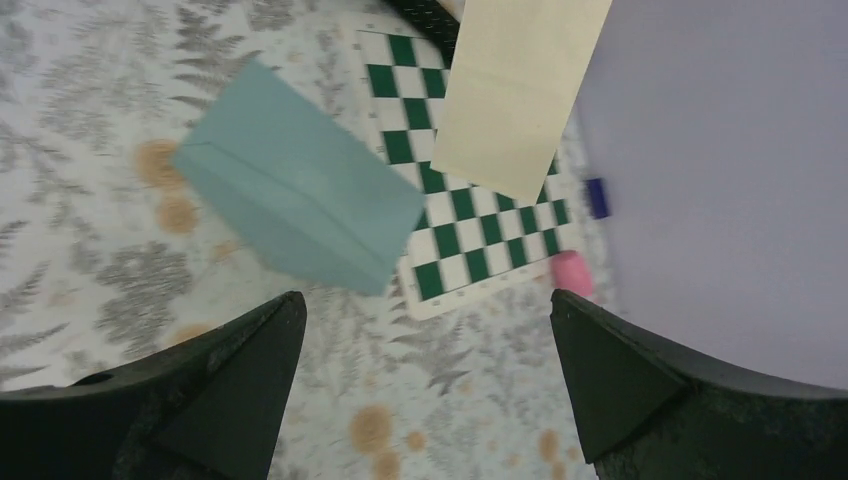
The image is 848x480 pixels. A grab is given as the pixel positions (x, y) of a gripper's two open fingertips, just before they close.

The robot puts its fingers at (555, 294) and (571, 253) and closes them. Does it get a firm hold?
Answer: Yes

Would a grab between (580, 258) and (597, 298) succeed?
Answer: No

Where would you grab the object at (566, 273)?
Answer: [[553, 247], [572, 299]]

